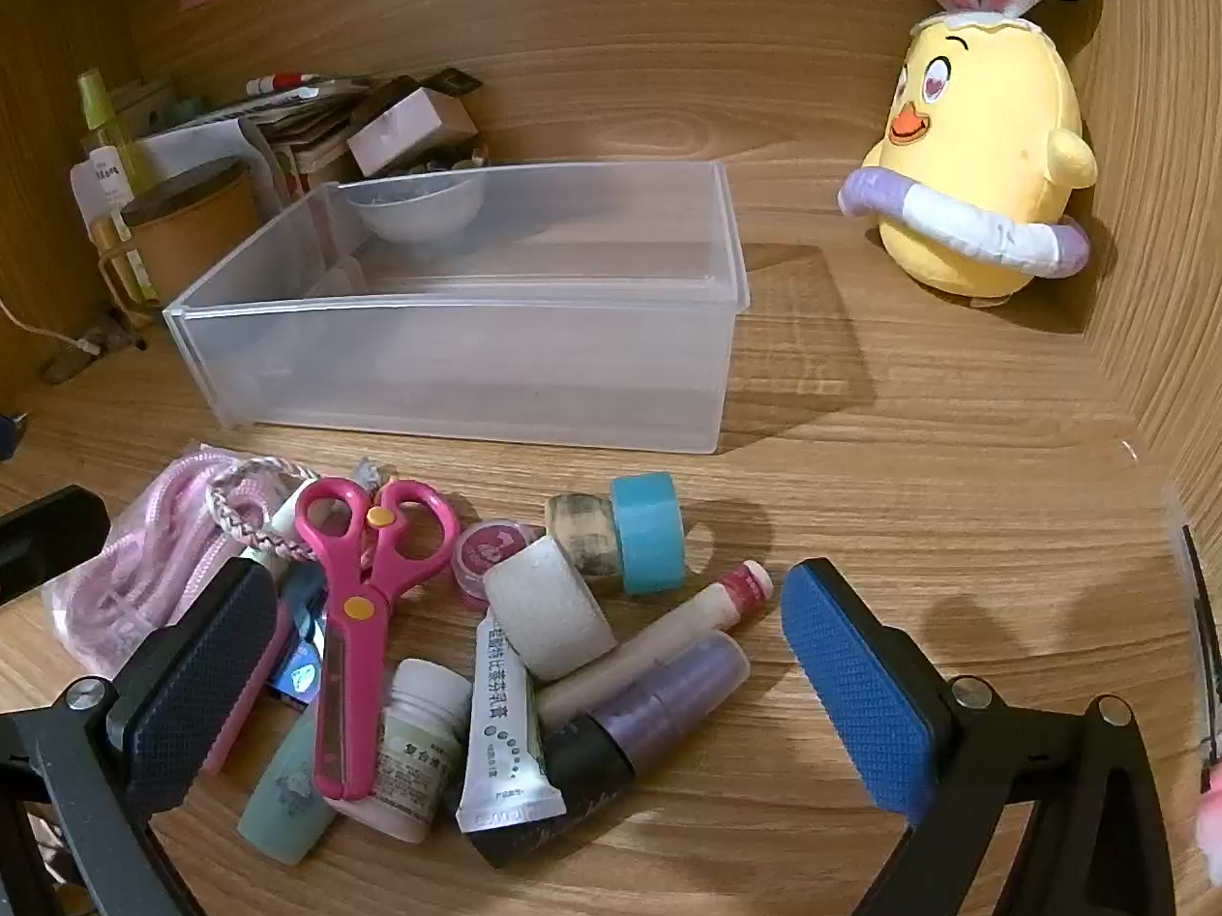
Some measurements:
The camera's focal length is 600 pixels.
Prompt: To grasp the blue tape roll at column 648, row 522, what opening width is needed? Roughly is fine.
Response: 2 cm

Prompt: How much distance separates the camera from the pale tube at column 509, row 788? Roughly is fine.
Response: 11 cm

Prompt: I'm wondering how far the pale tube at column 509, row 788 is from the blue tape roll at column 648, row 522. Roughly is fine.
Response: 9 cm

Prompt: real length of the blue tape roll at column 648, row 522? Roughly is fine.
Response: 4 cm

